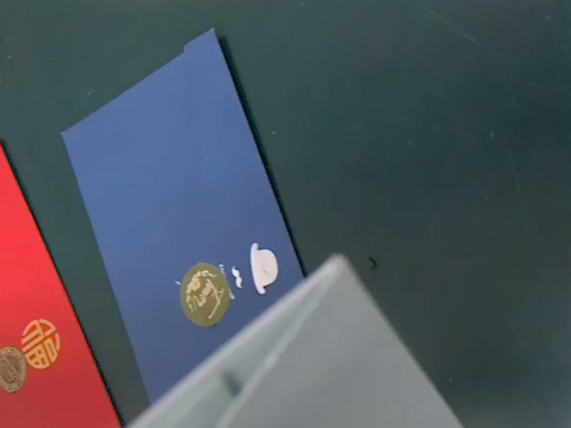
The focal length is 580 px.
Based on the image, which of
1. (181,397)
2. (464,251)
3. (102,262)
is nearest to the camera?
(181,397)

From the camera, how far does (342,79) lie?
295 millimetres

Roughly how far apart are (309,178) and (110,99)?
12.8 cm

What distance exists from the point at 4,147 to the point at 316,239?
208mm

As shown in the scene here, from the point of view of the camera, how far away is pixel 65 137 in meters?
0.39

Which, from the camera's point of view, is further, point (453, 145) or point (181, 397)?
point (453, 145)

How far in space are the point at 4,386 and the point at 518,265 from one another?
313 millimetres

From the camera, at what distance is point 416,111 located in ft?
0.89

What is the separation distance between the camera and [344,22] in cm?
29.7

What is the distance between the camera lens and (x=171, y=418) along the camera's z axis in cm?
9.2

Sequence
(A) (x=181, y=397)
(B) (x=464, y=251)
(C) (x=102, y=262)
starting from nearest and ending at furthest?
(A) (x=181, y=397)
(B) (x=464, y=251)
(C) (x=102, y=262)

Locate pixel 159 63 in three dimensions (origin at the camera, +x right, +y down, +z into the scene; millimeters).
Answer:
(-57, -70, 360)

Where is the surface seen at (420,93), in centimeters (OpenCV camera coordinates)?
(6.1, -5.2, 27.1)

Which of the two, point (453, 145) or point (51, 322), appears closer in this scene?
point (453, 145)

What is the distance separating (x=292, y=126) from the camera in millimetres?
310

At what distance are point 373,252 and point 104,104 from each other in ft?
0.58

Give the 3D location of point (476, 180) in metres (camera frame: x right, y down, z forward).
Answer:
(0.082, -0.016, 0.251)

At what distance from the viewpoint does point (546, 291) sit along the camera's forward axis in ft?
0.75

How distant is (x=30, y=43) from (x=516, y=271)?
11.96 inches

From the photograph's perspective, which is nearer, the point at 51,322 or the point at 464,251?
the point at 464,251

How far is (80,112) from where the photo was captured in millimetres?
389

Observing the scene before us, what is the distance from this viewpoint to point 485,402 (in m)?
0.24
